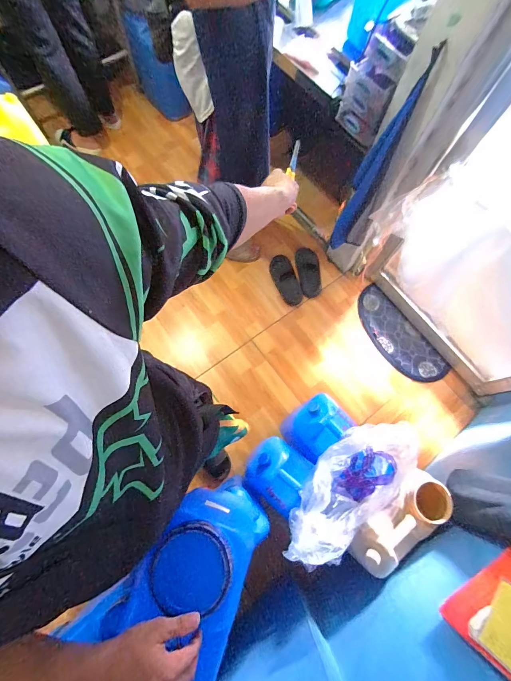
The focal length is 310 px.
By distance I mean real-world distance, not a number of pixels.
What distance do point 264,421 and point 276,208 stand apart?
0.990 metres

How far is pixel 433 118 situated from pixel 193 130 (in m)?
1.442

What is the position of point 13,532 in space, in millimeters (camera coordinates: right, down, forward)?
(-138, 109, 174)

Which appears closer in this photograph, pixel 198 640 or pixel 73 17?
pixel 198 640

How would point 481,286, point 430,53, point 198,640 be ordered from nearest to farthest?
point 198,640 < point 430,53 < point 481,286

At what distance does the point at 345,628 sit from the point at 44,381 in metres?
1.101

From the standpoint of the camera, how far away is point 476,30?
2.043 feet

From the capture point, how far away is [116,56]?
1.618 meters

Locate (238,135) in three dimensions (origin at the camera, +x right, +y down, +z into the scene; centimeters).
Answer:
(-5.6, -68.7, 102.3)

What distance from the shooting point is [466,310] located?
3.686 feet

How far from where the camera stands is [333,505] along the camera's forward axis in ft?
2.683

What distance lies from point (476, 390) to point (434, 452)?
0.324 meters

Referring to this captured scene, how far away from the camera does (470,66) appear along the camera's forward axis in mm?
688

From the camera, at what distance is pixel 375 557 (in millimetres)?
823

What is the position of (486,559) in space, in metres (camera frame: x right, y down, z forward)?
(0.534, 0.506, 0.706)

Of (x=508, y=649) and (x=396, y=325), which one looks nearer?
(x=508, y=649)

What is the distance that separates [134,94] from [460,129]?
1.765 m

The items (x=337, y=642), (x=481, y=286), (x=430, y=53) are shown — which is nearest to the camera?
(x=430, y=53)

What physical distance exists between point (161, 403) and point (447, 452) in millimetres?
1315

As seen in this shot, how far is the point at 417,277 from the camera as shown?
46.42 inches

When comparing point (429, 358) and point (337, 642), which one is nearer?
point (337, 642)

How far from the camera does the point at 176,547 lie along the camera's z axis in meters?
0.457

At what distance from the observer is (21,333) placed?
0.409 feet
